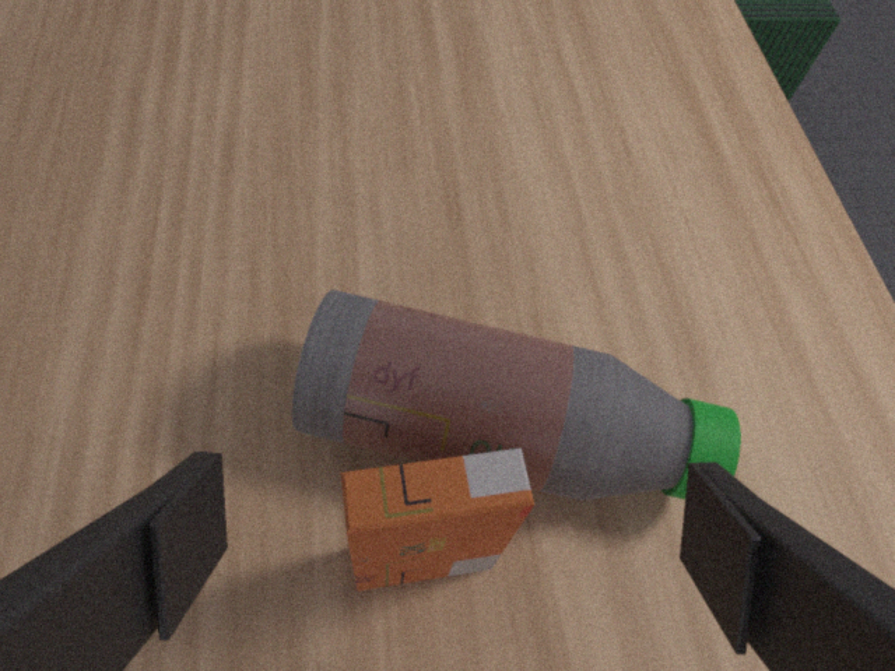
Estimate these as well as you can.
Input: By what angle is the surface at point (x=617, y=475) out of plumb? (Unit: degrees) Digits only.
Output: 25
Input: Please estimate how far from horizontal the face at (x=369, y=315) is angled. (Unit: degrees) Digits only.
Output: 21
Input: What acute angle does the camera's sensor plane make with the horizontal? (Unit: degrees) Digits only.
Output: 31
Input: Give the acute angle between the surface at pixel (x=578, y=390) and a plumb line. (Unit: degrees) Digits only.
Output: 87
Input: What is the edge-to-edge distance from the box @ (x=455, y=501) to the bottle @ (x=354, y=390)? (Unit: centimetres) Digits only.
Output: 1
